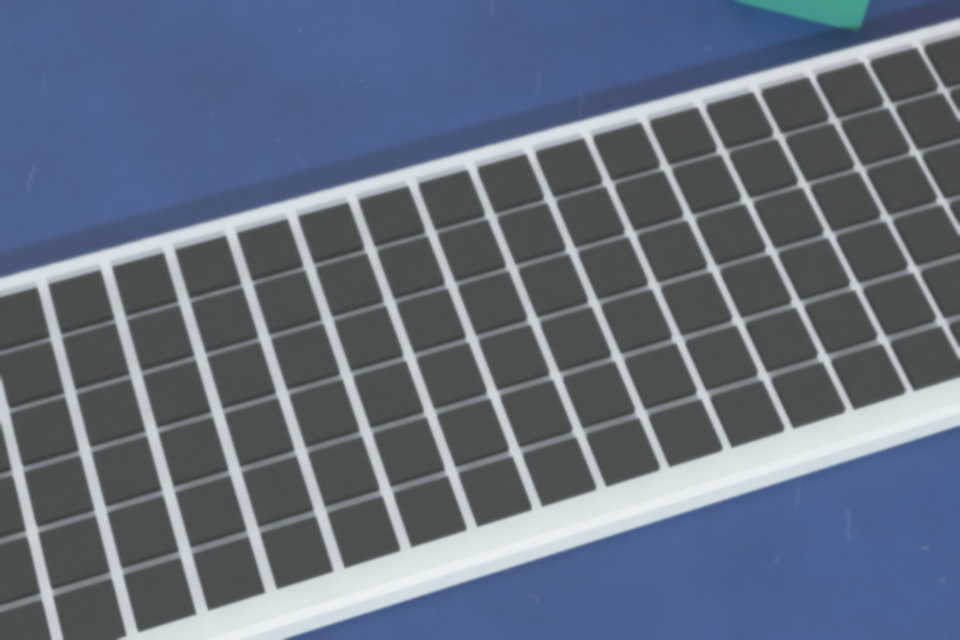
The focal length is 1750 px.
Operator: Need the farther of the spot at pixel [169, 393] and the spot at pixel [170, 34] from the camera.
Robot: The spot at pixel [170, 34]
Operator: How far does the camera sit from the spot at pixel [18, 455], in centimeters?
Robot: Roughly 49.0 cm
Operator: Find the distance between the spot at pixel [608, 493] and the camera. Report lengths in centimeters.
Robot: Roughly 48.8 cm
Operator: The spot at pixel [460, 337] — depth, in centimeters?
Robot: Roughly 50.9 cm
